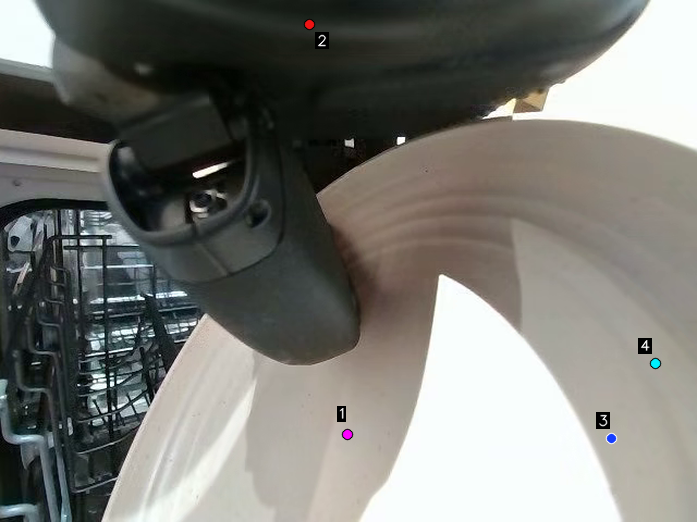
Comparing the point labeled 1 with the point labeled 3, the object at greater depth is the point labeled 1.
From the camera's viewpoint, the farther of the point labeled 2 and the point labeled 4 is the point labeled 4.
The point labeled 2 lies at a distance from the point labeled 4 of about 11.6 centimetres.
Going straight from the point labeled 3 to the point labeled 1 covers 8.5 centimetres.
